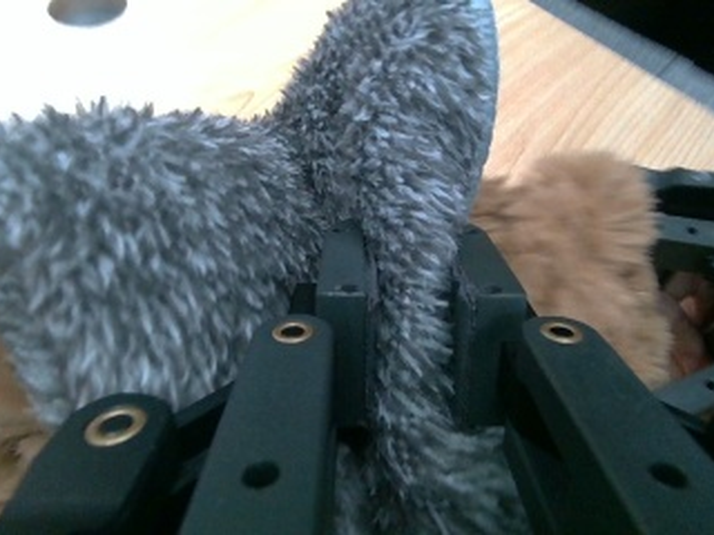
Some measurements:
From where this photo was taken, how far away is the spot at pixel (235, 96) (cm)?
Roughly 29.7 cm
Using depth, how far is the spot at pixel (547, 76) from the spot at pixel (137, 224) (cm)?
Roughly 32.0 cm
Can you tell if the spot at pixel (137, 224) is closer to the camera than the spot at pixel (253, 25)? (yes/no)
Yes
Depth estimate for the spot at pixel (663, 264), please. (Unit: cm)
Roughly 16.3 cm
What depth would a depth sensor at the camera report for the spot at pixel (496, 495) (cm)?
Roughly 7.9 cm
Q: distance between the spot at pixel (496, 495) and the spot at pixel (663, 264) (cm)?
Roughly 12.4 cm
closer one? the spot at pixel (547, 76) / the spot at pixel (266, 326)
The spot at pixel (266, 326)
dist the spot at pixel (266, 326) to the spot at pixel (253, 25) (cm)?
Roughly 30.8 cm
